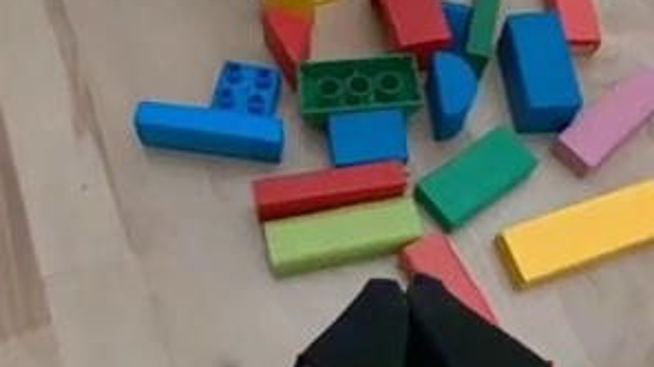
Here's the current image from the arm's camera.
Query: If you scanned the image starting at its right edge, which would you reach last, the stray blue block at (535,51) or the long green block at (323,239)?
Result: the long green block
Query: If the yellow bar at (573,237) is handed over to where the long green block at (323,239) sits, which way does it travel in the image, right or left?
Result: left
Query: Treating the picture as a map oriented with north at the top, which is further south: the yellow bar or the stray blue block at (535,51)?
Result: the yellow bar
